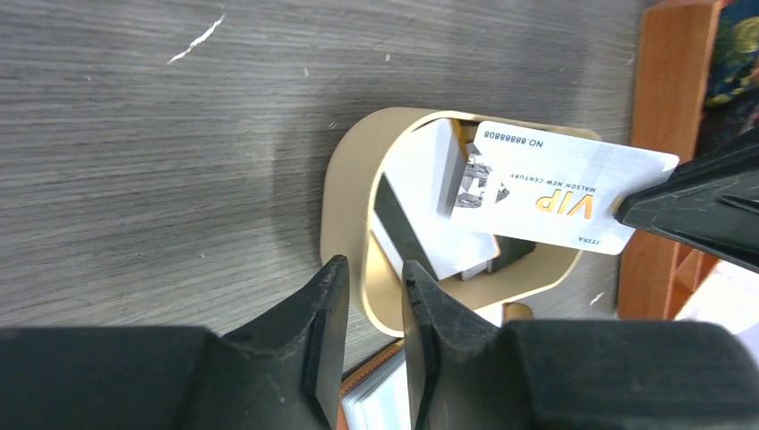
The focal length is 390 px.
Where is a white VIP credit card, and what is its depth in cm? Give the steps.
Position in the image: (546, 181)
Opposite edges: (554, 244), (574, 137)
Size in pixels = √((574 - 554)² + (244 - 137)²) = 109 px
Actual size ≈ 5.1 cm
Depth = focal length · actual size / size in pixels = 390 · 5.1 / 109 = 18.2 cm
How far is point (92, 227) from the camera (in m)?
0.130
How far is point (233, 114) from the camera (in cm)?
14.6
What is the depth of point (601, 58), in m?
0.292
